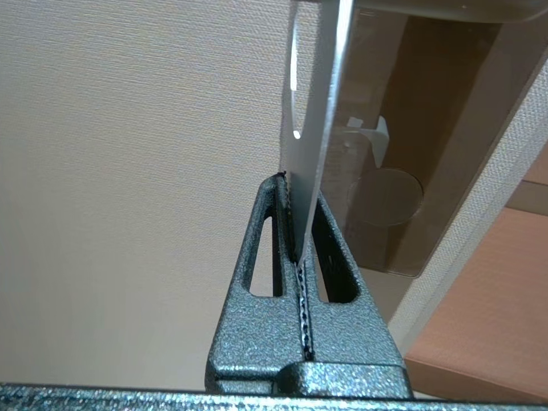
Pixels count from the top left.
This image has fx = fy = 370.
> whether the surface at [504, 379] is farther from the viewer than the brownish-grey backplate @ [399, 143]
Yep.
